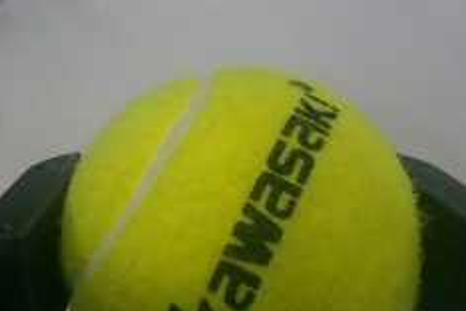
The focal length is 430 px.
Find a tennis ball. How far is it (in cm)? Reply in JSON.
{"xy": [241, 228], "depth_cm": 6.4}
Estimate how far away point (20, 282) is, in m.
0.071
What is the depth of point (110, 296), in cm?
6.8
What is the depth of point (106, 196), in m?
0.072
